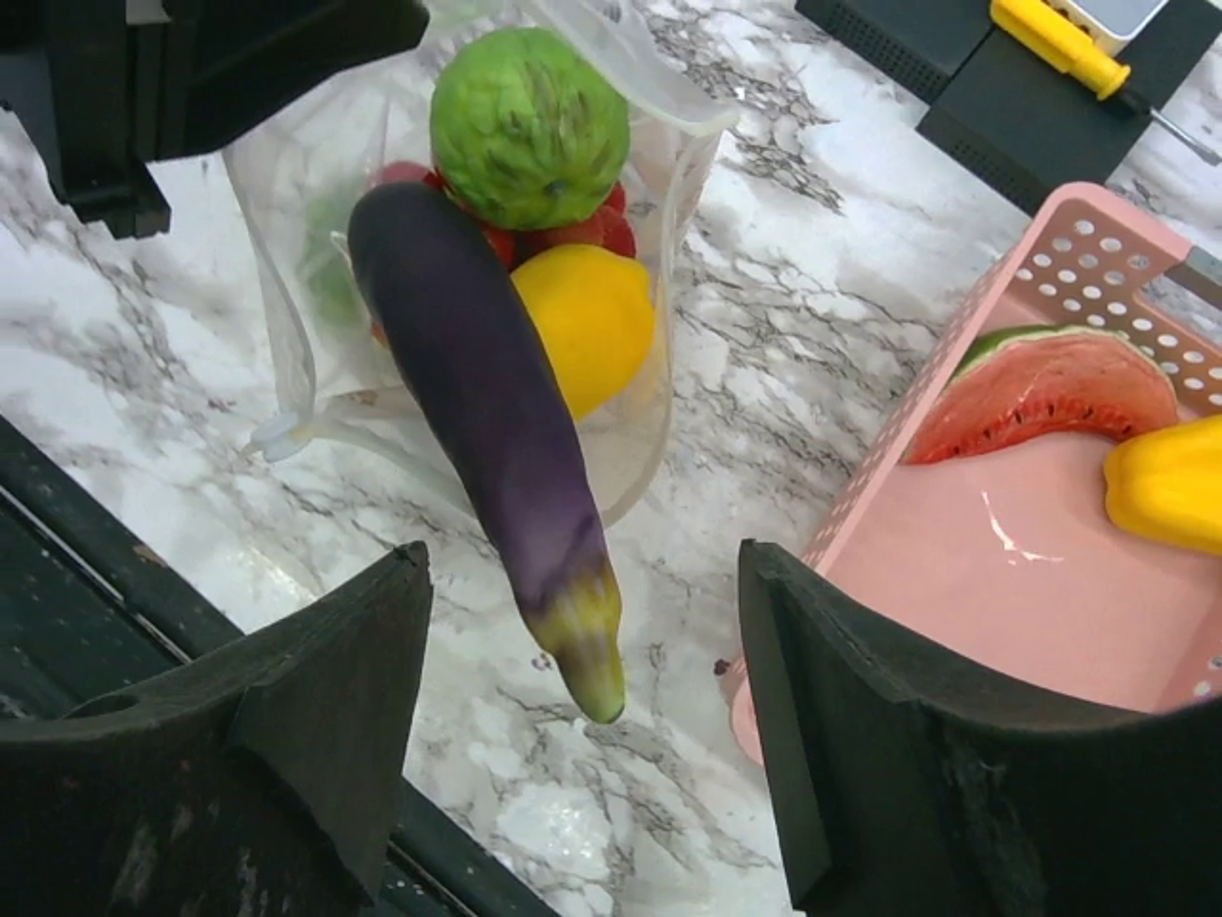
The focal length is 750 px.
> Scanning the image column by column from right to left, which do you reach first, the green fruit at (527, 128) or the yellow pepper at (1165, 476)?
the yellow pepper
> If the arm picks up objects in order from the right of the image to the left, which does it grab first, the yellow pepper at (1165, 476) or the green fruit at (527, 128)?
the yellow pepper
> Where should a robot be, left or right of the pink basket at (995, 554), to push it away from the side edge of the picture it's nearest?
right
